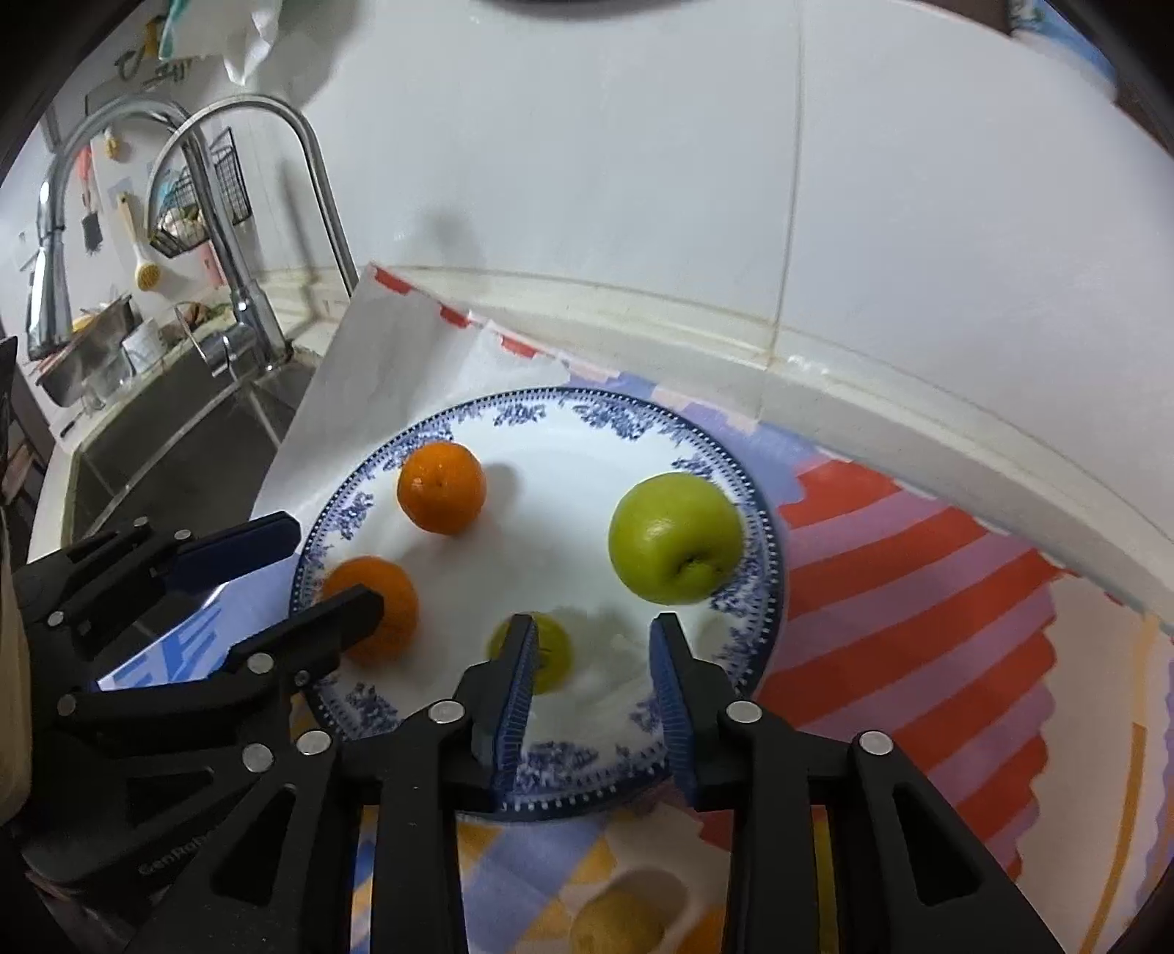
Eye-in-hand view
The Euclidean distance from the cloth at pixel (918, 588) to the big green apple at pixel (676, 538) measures 13 centimeters.
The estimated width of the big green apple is 5 centimeters.
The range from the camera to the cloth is 17 centimeters.
